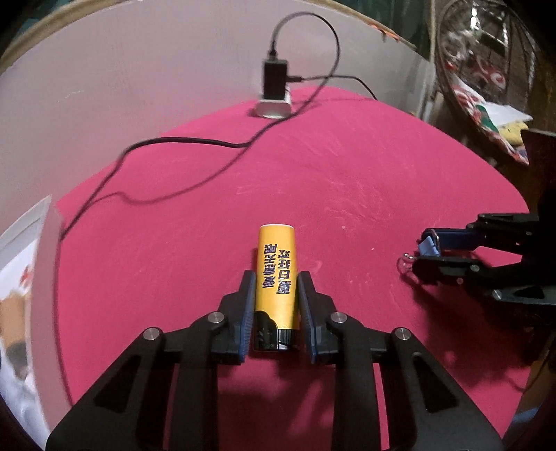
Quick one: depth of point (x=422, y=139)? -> Roughly 0.293 meters from the viewpoint.
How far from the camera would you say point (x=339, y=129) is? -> About 0.287 meters from the camera.
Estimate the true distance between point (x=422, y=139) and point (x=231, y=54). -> Close to 0.370 meters.
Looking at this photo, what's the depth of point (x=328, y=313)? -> Maybe 0.082 meters.
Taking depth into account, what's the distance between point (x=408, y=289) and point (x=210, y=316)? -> It comes to 0.137 meters.
